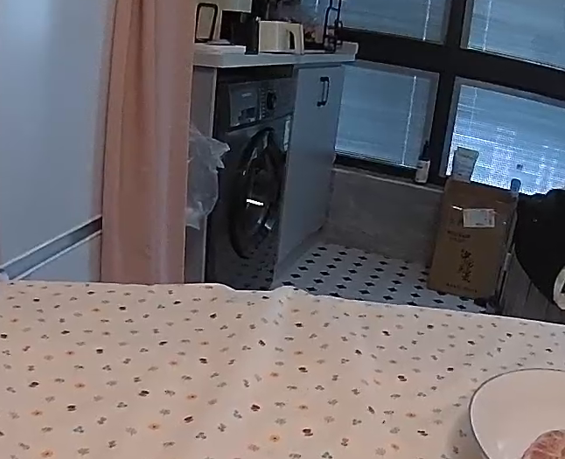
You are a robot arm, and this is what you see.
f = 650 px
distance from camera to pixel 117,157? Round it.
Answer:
133 cm
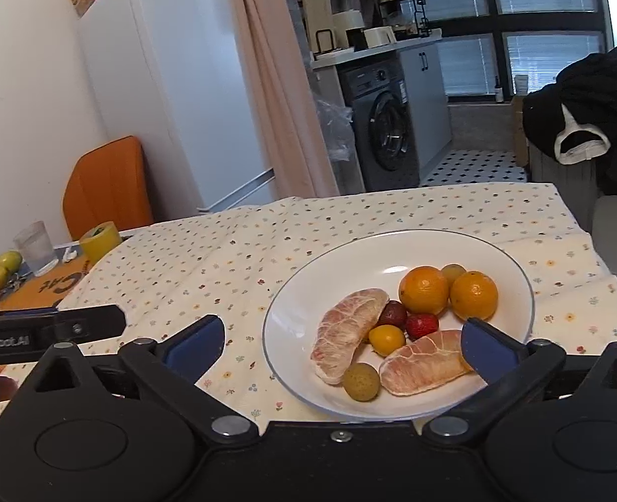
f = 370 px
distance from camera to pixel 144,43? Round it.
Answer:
90 cm
